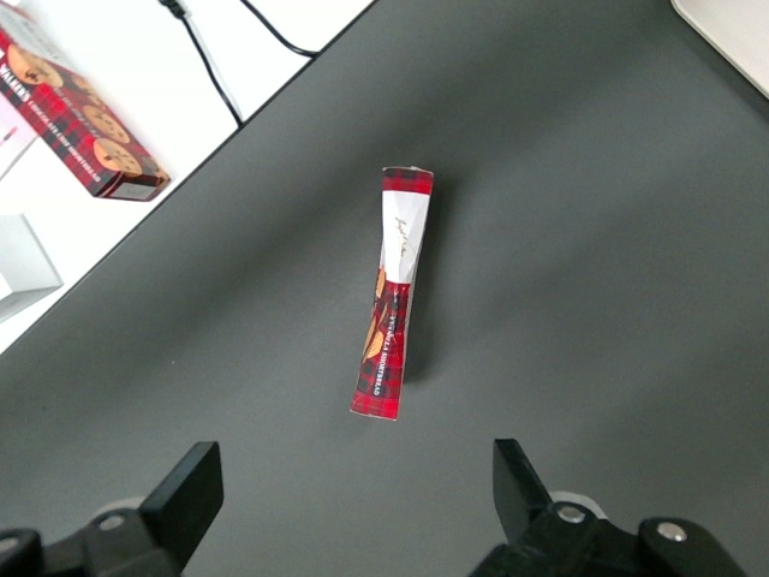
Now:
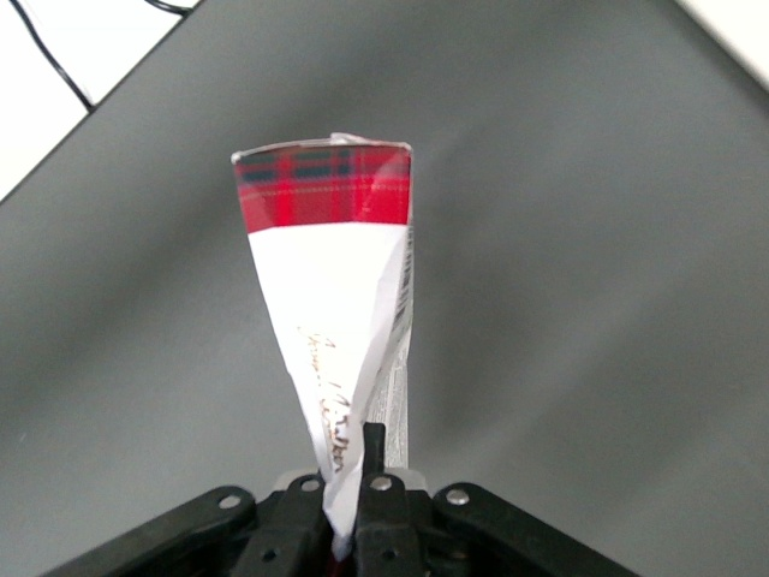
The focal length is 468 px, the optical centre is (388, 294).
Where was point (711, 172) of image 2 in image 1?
[735, 197]
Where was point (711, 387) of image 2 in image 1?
[722, 382]
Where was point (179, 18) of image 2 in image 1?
[309, 59]
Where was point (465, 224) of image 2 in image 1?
[515, 227]
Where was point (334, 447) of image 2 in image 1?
moved
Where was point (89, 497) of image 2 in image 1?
[212, 411]
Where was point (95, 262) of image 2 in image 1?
[232, 237]
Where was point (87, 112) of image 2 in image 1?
[237, 126]
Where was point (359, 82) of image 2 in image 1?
[440, 111]
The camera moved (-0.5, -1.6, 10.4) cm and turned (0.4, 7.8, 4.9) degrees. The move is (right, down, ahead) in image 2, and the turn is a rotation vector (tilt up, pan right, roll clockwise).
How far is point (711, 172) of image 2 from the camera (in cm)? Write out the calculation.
In image 1: (735, 197)
Lens distortion: small
Without the rotation = (735, 197) rotated by (-0.4, -7.8, -4.9) degrees = (636, 184)
Disparity in x = 636 - 711 = -75 px
Pixels from centre = 636 - 388 = 248 px
Depth = (focal length * move right - pixels from centre * move ahead) / disparity = (468 * (-0.5) - 248 * 10.4) / (-75) = (-234 - 2579.2) / (-75) = -2813.2 / (-75) = 37.5 cm
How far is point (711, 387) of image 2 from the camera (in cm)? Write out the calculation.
In image 1: (722, 382)
Lens distortion: small
Without the rotation = (722, 382) rotated by (-0.4, -7.8, -4.9) degrees = (640, 354)
Disparity in x = 640 - 711 = -71 px
Pixels from centre = 640 - 388 = 252 px
Depth = (focal length * move right - pixels from centre * move ahead) / disparity = (468 * (-0.5) - 252 * 10.4) / (-71) = (-234 - 2620.8) / (-71) = -2854.8 / (-71) = 40.2 cm
